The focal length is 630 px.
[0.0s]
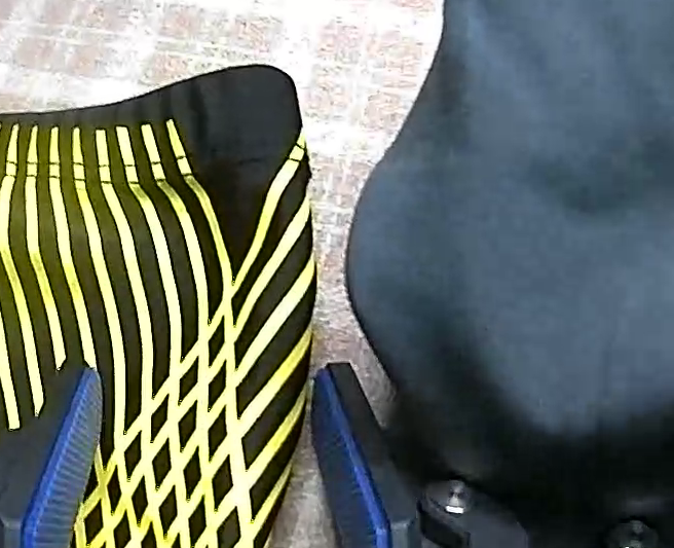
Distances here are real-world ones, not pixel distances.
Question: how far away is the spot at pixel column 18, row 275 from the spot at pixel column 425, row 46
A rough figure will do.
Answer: My estimate is 117 mm.

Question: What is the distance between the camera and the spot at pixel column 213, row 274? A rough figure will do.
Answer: Somewhere near 129 mm.

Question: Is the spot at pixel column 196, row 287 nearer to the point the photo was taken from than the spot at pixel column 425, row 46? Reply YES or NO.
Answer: YES.

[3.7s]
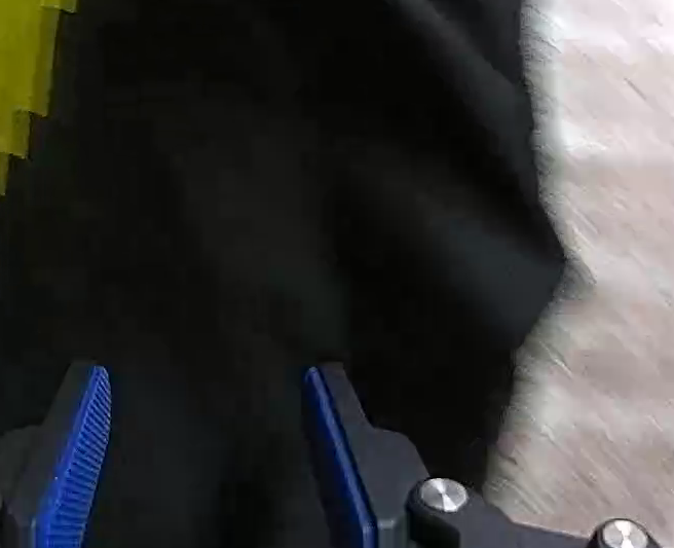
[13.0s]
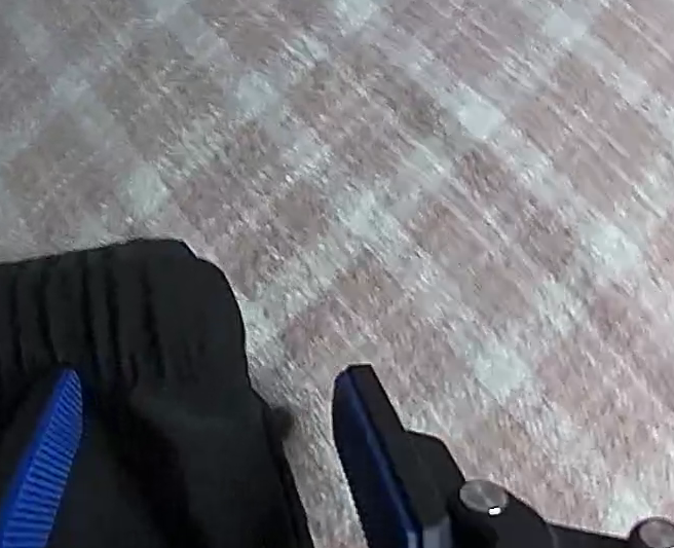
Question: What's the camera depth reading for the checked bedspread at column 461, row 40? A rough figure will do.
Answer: Roughly 170 mm.

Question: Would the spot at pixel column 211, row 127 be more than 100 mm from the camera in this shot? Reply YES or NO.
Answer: YES.

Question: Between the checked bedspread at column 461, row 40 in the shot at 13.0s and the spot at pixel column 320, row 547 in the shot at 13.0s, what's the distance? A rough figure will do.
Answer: Close to 139 mm.

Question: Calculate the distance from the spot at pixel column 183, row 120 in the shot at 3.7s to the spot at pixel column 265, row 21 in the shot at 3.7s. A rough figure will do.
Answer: That's roughly 41 mm.

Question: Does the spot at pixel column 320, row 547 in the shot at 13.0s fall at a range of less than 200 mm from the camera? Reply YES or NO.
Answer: YES.

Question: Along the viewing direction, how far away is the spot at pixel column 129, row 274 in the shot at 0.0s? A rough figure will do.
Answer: Around 130 mm.

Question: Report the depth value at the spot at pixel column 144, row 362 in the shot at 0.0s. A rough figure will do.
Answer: About 124 mm from the camera.

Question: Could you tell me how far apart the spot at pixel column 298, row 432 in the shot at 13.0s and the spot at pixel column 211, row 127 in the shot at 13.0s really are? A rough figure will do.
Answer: Best guess: 88 mm.

